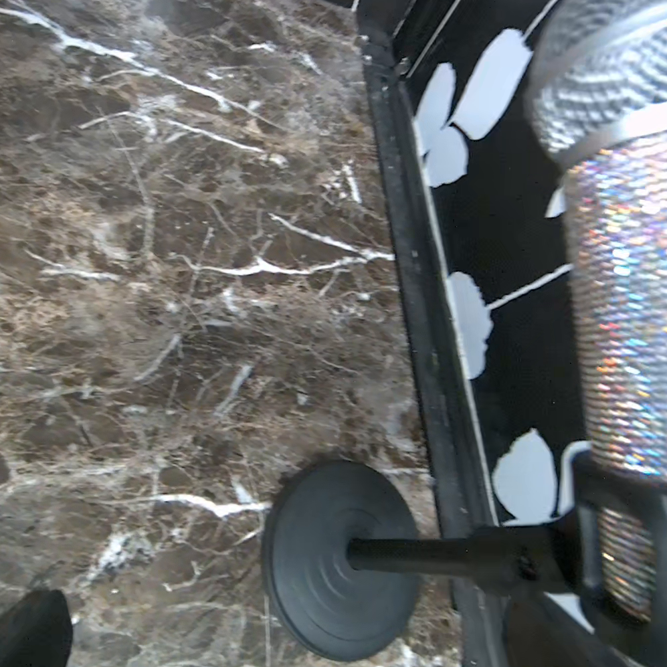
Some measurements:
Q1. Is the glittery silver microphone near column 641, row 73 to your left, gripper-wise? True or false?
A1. false

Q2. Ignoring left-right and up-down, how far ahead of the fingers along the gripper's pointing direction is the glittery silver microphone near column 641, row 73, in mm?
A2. 64

